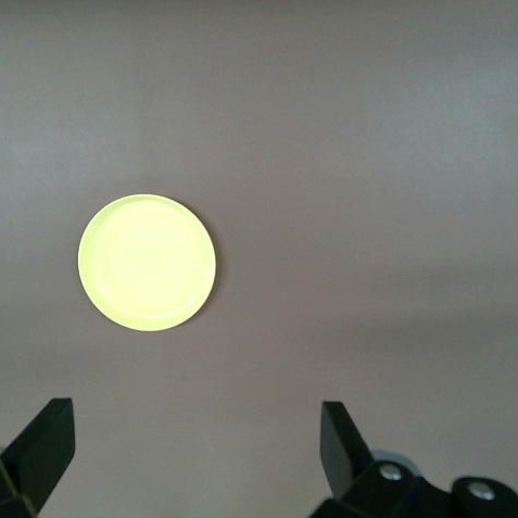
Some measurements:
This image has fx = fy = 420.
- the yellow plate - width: 18.3 centimetres
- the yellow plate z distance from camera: 56.5 centimetres
